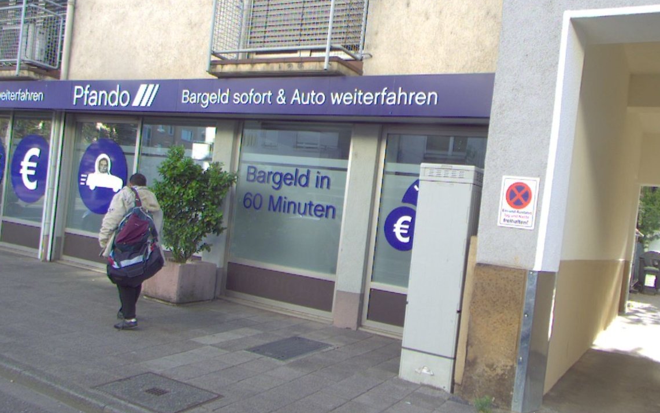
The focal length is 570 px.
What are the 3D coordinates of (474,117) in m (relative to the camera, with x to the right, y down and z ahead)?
(1.47, -0.87, 5.76)

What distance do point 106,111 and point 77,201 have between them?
2125 millimetres

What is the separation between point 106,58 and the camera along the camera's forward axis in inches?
379

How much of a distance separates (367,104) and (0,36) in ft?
23.9

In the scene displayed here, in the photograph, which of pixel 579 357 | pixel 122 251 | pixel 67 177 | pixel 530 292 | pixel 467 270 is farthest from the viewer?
pixel 67 177

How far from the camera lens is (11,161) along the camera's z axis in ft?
36.0

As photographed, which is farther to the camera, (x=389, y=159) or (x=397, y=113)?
(x=389, y=159)

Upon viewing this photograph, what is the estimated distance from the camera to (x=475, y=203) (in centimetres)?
489

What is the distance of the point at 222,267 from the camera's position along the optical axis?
26.4ft

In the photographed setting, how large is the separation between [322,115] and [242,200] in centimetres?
206

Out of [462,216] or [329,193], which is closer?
[462,216]

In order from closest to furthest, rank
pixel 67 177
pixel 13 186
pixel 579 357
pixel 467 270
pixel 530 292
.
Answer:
pixel 530 292 → pixel 467 270 → pixel 579 357 → pixel 67 177 → pixel 13 186

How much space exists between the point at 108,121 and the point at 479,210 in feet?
22.7

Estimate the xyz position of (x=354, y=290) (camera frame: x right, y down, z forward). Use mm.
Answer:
(306, 979, 6860)

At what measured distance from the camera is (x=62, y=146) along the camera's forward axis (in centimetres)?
998

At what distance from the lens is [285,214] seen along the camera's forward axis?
302 inches

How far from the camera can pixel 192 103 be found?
7.86 m

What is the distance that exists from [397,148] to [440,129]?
2.86ft

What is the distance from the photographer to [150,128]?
36.3ft

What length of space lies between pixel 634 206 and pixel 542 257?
1051cm

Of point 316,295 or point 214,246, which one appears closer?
point 316,295

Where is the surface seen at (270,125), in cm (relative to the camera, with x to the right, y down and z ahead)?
(-87, -114, 861)

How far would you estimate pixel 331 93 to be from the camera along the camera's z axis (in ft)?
22.0
